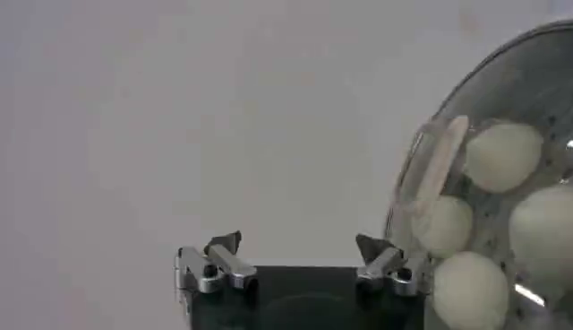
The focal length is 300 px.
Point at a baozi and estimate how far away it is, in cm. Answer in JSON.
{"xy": [503, 155], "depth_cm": 29.9}
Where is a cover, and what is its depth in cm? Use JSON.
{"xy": [536, 62], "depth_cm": 28.1}
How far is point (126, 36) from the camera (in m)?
0.626
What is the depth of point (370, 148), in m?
0.619
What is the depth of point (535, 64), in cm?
28.3
